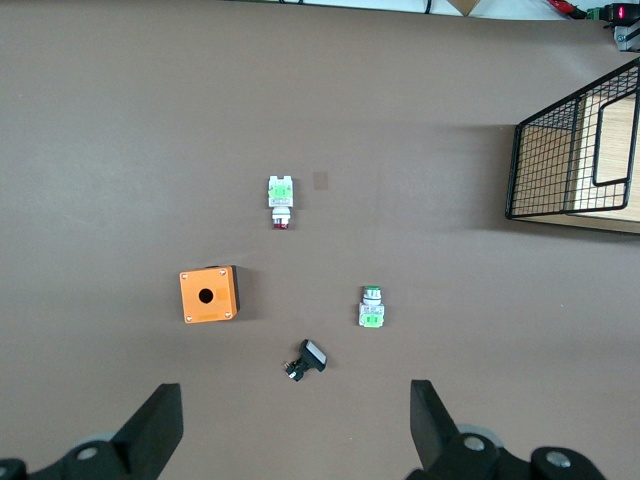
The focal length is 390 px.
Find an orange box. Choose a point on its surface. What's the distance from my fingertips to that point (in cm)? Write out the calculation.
Where the fingertips would meet: pixel (298, 390), depth ≈ 16.4 cm
Orange box: pixel (210, 289), depth ≈ 57.4 cm
Ahead = object depth - fingertip depth = 57.4 - 16.4 = 41.0 cm
Right of the fingertips ≈ -15.6 cm
Down from the fingertips ≈ 0.5 cm
Distance = √(ahead² + right² + down²) = √(41.0² + (-15.6)² + 0.5²) = 43.9 cm
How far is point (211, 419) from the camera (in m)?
0.641
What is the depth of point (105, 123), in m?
0.621
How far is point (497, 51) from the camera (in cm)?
62.9
